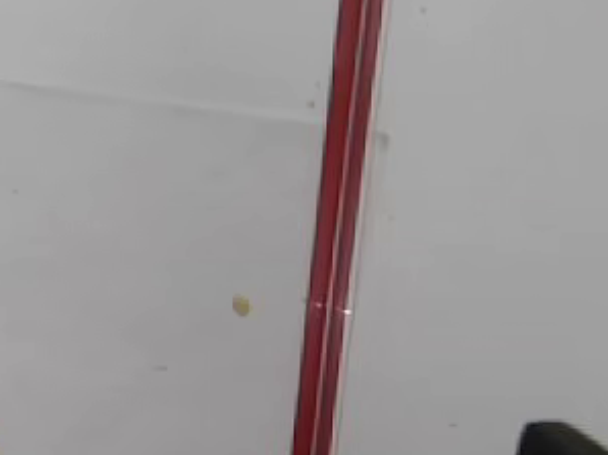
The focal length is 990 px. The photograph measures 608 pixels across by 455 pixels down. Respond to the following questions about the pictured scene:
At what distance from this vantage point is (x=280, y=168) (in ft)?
0.830

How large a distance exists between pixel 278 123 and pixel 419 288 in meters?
0.057

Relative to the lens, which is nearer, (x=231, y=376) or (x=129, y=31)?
(x=129, y=31)

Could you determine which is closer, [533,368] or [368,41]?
[368,41]

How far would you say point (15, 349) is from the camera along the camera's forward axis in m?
0.259

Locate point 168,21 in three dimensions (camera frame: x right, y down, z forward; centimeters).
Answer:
(-3.3, -5.0, 24.1)

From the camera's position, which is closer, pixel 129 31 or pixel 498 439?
pixel 129 31

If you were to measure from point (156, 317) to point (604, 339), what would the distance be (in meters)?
0.116

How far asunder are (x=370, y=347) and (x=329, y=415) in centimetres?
2.2

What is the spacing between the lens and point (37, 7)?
0.779 feet

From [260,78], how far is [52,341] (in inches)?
3.49

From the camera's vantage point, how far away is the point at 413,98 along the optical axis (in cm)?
25.2

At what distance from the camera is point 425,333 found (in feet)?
0.877

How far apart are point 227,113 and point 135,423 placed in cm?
8.8

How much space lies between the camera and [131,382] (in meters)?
0.264

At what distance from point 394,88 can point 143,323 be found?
3.47 inches

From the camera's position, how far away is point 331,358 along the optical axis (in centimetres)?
26.7

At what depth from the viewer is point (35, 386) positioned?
10.32 inches

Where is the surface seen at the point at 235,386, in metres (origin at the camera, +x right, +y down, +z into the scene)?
(-0.018, 0.043, 0.267)

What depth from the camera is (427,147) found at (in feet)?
0.837

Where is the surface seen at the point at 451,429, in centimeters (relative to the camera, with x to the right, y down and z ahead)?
(3.9, 5.4, 27.5)
